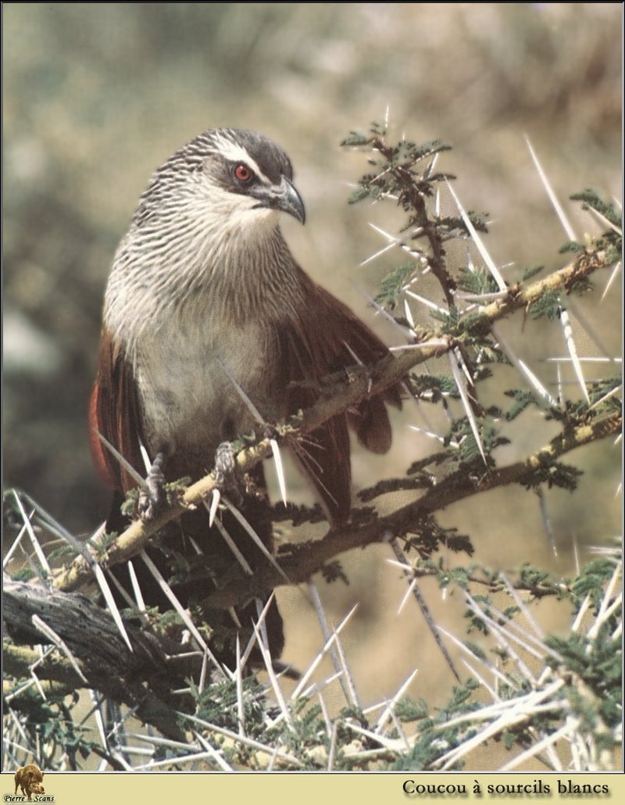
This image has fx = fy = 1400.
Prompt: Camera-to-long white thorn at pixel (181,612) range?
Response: approximately 59cm

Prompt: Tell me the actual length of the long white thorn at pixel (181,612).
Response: approximately 7cm

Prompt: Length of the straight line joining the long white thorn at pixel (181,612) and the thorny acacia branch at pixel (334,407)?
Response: approximately 11cm

